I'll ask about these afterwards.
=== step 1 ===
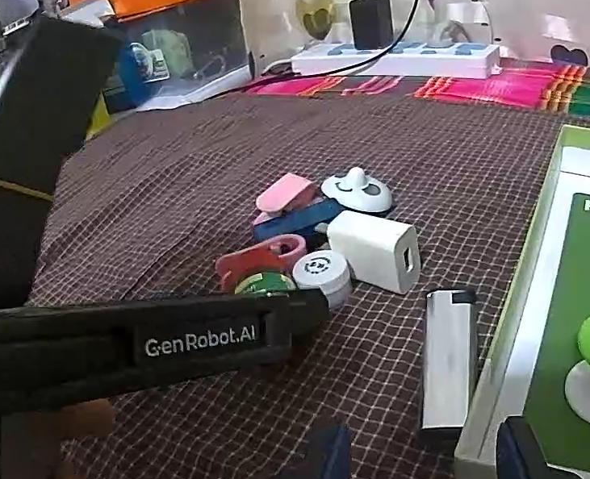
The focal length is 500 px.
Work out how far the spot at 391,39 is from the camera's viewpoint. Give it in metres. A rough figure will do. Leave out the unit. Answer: 0.57
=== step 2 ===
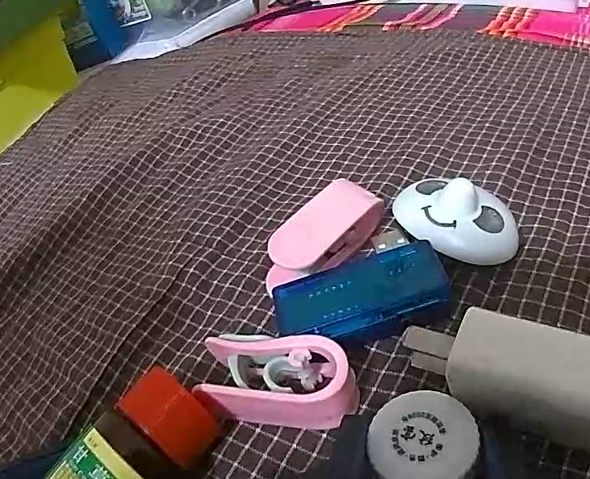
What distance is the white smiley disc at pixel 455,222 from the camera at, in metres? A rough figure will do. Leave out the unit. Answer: 0.15
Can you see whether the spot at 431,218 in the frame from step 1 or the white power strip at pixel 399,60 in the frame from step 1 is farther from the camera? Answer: white power strip at pixel 399,60 in the frame from step 1
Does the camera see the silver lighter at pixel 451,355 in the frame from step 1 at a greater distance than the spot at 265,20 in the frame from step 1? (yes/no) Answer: No
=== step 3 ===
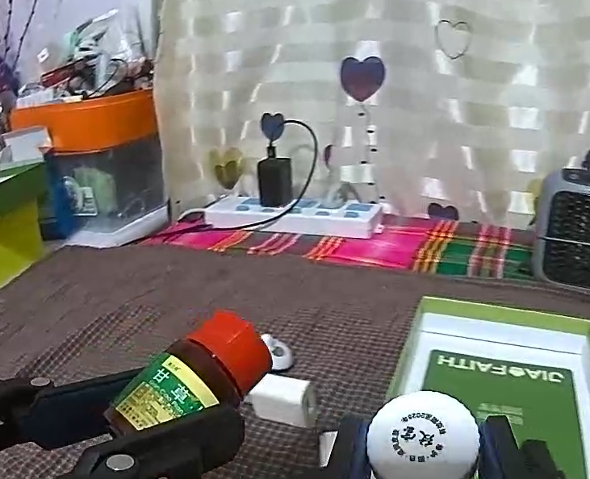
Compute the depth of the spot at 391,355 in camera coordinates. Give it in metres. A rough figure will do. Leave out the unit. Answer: 0.38
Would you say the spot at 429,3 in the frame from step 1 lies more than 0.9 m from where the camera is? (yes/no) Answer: No
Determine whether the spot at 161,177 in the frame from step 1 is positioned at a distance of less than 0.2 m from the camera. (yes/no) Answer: No
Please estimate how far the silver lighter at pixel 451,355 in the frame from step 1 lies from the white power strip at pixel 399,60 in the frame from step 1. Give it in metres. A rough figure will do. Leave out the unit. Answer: 0.44
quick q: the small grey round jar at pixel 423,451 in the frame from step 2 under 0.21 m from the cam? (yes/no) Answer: Yes
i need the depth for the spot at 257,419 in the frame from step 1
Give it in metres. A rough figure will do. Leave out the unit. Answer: 0.19
